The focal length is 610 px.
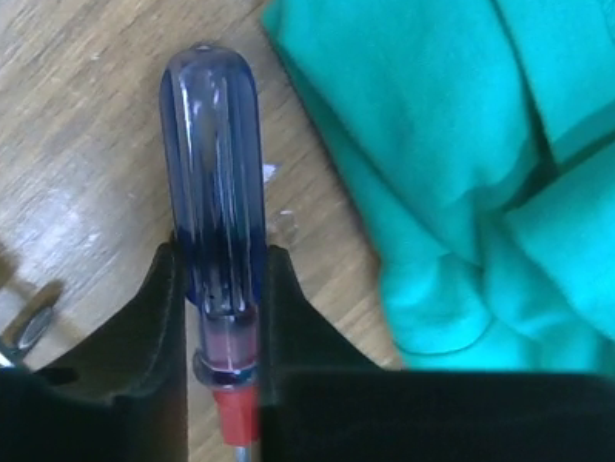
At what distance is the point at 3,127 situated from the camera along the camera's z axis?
0.129 meters

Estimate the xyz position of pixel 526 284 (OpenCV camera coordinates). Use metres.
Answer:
(0.047, 0.011, 0.137)

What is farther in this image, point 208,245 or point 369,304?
point 369,304

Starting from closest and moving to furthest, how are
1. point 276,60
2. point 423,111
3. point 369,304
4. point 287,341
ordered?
point 287,341 → point 423,111 → point 276,60 → point 369,304

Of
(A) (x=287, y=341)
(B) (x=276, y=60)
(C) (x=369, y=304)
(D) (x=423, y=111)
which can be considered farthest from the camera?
(C) (x=369, y=304)

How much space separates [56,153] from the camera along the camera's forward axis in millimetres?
134

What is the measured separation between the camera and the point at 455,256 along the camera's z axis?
146 mm

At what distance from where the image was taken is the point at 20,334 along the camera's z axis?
153 millimetres

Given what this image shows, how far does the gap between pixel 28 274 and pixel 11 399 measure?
0.118m

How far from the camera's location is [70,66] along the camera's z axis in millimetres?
125

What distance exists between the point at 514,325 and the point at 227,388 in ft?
0.233

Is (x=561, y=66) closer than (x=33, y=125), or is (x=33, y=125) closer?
(x=561, y=66)

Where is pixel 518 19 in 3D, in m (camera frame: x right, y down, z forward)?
(0.036, -0.036, 0.104)

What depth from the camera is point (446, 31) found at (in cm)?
10.6

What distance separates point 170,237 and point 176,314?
4.9 cm

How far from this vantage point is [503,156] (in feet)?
0.379

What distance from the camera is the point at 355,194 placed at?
14.0 cm

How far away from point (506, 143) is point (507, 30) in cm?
2.1

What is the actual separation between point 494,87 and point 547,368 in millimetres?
82

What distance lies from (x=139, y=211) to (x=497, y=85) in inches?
3.35

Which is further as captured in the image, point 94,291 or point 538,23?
point 94,291

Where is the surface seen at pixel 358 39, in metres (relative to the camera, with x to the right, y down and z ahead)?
(0.009, -0.035, 0.108)

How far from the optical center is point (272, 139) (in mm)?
142
